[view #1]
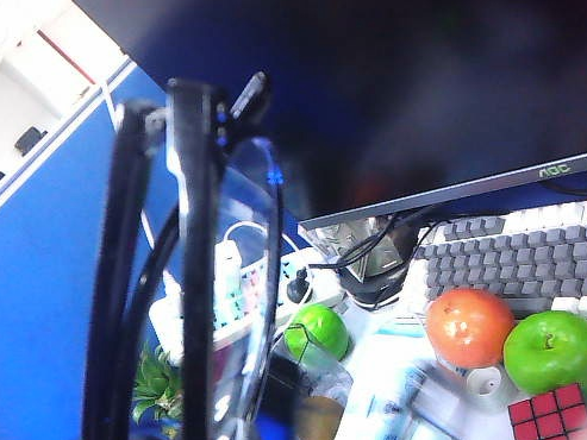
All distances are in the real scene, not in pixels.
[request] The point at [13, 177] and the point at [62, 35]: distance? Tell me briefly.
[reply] Estimated: 696.8cm.
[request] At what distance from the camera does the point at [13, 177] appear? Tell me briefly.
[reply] Somewhere near 68.4cm.
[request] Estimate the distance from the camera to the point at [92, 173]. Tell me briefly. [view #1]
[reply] That's 74.4cm.
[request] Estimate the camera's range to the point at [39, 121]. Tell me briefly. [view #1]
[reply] The camera is 653.1cm from the point at [39, 121].
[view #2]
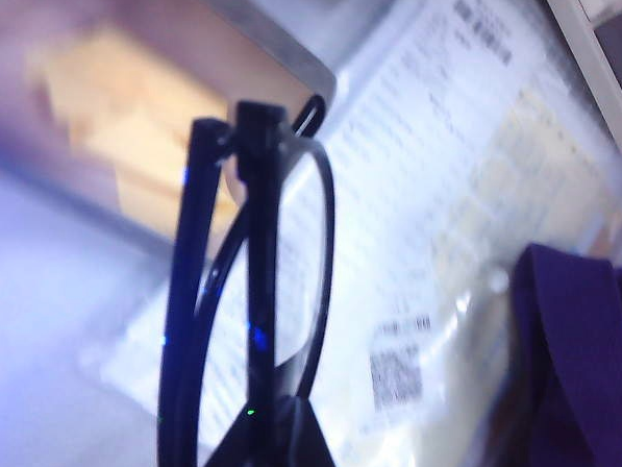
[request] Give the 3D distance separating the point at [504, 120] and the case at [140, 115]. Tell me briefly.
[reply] Somewhere around 20.6cm.
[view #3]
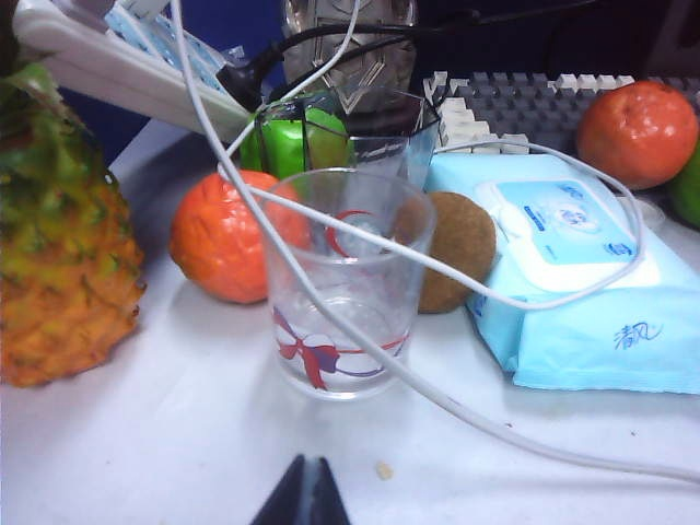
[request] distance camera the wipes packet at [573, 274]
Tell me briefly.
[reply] About 27.1cm from the camera.
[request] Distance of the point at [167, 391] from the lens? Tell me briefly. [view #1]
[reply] The depth is 68.2cm.
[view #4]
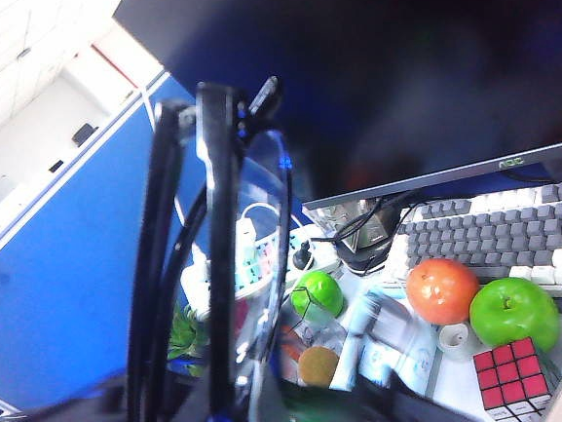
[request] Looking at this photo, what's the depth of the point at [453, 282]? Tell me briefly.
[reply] About 48.7cm from the camera.
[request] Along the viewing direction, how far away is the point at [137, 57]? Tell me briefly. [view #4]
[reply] About 703.4cm from the camera.
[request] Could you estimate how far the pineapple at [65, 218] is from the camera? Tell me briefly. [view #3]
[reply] It's 21.0cm away.
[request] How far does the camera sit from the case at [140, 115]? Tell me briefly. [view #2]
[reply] About 22.3cm from the camera.
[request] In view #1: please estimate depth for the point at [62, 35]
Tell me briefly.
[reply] The camera is 675.2cm from the point at [62, 35].
